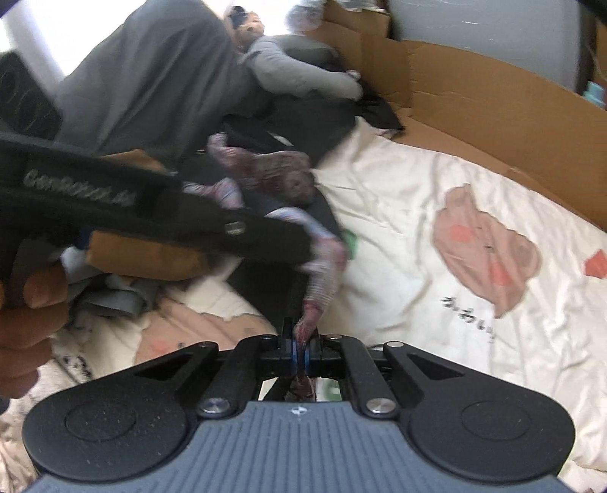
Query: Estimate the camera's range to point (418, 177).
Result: That's 444mm.
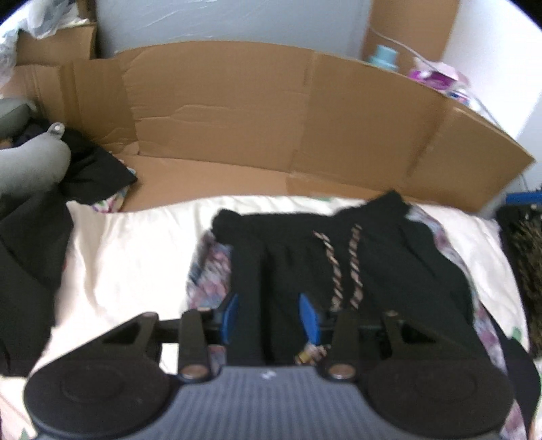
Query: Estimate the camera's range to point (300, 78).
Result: That's 292mm.
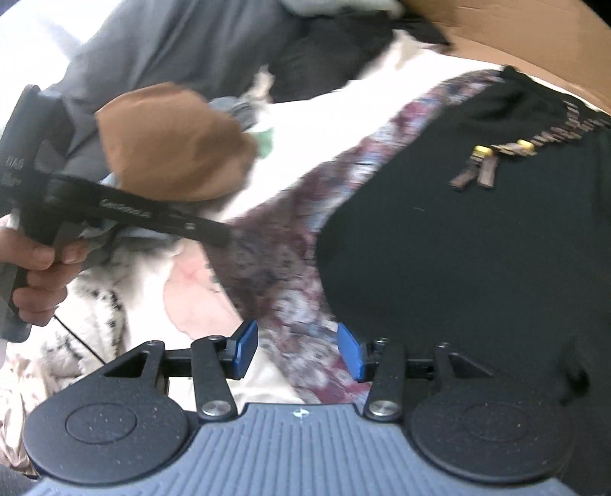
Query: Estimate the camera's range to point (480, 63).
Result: That's 330mm.
